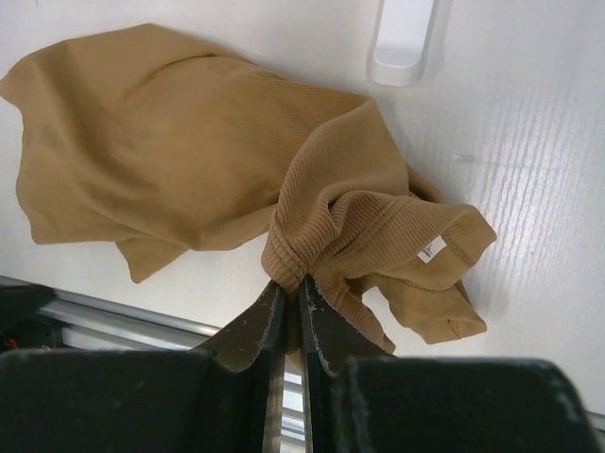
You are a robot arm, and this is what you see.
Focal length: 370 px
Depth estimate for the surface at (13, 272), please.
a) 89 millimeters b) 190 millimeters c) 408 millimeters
c

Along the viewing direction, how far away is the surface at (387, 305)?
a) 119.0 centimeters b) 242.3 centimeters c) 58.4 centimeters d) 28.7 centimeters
d

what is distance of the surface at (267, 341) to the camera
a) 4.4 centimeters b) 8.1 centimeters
b

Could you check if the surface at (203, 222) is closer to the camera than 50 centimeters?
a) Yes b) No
a

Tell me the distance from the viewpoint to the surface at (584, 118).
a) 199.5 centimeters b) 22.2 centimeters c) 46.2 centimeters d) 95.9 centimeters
b

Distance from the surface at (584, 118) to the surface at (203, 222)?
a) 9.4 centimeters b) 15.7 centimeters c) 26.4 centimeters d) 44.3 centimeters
c

